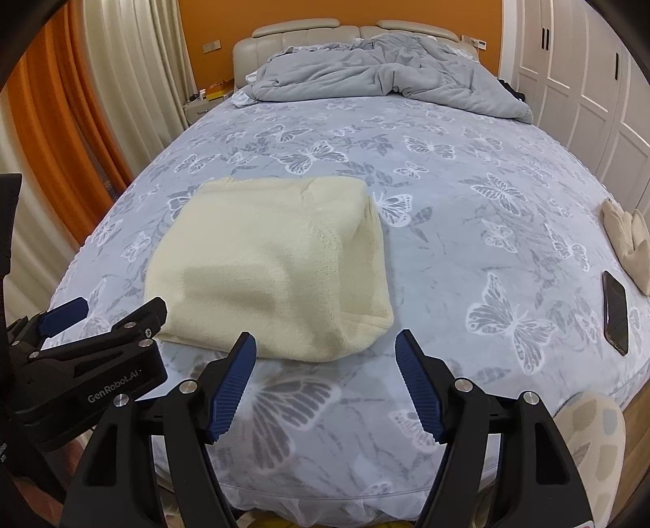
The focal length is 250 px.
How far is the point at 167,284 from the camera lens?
0.736 ft

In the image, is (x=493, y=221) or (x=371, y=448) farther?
(x=493, y=221)

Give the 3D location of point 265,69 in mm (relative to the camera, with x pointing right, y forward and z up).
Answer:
(-347, 1059, 1165)

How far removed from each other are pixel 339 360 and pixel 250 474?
0.467 ft

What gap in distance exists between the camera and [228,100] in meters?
1.084

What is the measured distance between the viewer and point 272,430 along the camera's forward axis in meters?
0.190

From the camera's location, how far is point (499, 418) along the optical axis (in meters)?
0.060

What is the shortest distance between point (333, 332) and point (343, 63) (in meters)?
1.349

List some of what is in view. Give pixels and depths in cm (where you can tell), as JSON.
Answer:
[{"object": "rumpled grey duvet", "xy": [386, 71], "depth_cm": 78.1}, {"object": "black phone", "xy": [616, 313]}]

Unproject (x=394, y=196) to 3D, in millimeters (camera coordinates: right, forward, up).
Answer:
(109, 383, 123)

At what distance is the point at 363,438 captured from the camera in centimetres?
18.3

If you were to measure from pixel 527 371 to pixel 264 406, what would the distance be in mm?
274

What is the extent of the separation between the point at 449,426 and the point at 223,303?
0.211 metres

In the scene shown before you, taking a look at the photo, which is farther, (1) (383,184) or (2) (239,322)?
(1) (383,184)

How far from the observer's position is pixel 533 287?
0.835 ft

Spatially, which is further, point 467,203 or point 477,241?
point 467,203

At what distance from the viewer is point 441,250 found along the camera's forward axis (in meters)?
0.305

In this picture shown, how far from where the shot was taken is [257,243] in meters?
0.232
